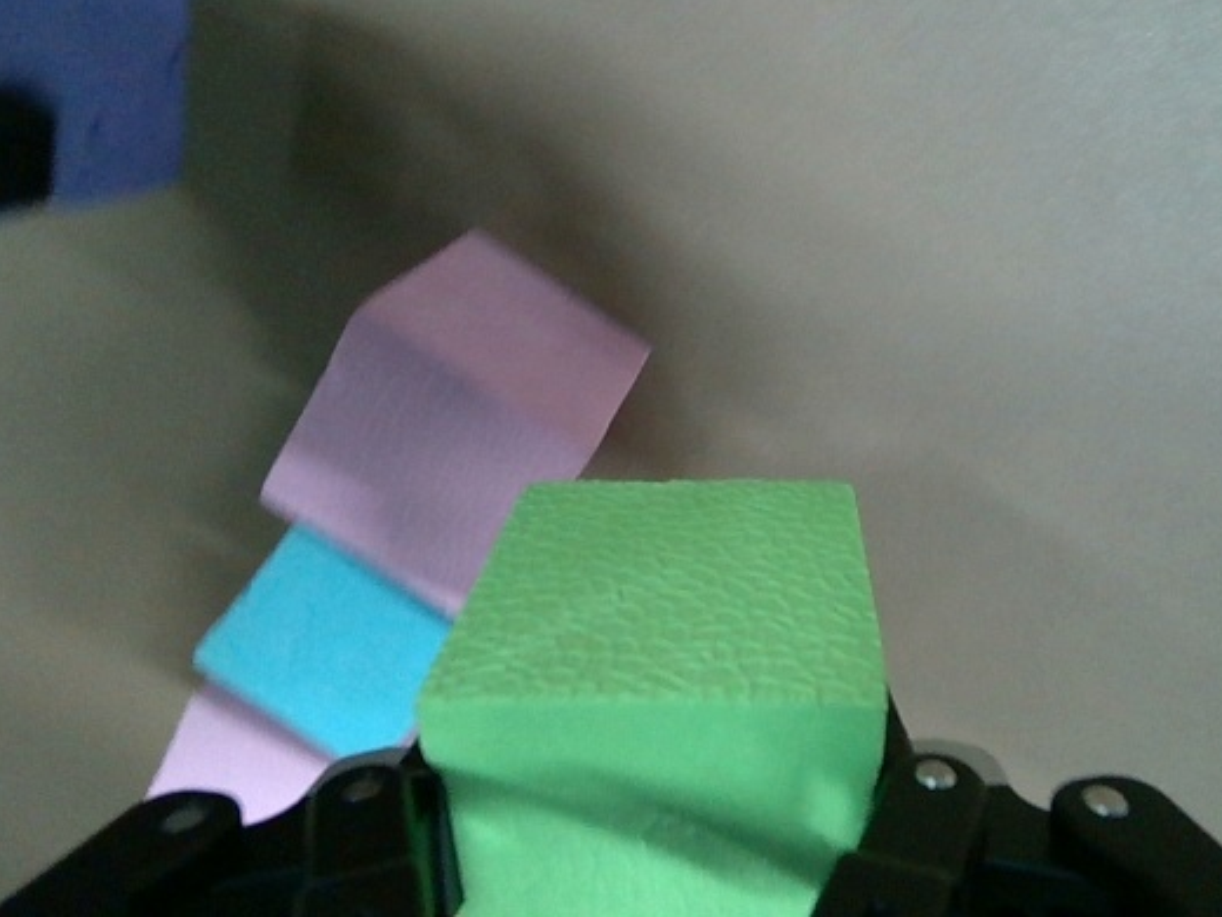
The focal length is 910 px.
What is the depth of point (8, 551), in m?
0.319
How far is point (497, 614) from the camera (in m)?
0.128
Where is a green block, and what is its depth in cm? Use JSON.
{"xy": [654, 699], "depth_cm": 11.0}
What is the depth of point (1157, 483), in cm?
25.4
